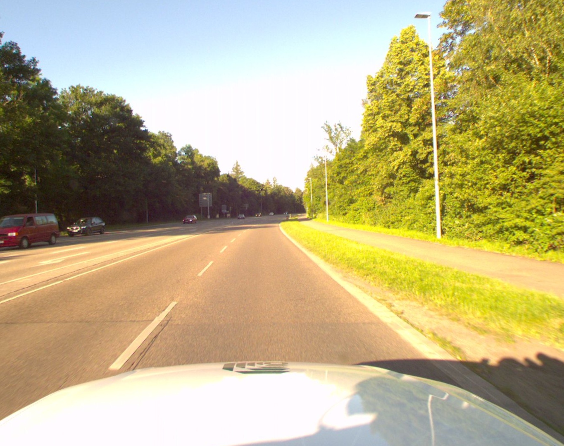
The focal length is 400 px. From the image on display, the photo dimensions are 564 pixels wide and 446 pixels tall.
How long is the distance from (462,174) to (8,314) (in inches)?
571

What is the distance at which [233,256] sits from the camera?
46.2 ft

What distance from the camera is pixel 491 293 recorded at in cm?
735

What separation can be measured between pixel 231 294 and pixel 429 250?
1006cm

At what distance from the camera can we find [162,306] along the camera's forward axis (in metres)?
6.55

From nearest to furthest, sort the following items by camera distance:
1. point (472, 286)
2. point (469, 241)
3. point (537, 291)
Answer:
point (537, 291) → point (472, 286) → point (469, 241)

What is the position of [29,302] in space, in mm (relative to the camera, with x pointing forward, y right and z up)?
(6849, -4538, -1403)

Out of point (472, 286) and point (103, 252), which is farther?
point (103, 252)

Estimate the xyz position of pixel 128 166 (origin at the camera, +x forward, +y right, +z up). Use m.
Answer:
(49.47, -19.79, 7.04)

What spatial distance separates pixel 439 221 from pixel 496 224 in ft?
14.0

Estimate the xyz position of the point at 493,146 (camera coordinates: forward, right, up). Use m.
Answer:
(14.47, 7.24, 2.62)

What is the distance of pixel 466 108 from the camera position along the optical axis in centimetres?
1777

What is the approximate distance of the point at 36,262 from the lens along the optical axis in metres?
13.3

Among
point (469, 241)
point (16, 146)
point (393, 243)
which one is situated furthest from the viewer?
point (16, 146)

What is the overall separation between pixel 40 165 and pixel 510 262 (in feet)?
130

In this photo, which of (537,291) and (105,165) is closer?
(537,291)

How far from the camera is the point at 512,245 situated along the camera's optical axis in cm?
1387

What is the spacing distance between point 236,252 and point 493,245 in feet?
29.7

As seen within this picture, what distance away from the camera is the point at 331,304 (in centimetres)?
691

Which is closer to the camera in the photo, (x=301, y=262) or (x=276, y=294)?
(x=276, y=294)

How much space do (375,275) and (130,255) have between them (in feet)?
31.9

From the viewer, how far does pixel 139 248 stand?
18.3 m

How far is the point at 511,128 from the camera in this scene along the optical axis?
513 inches
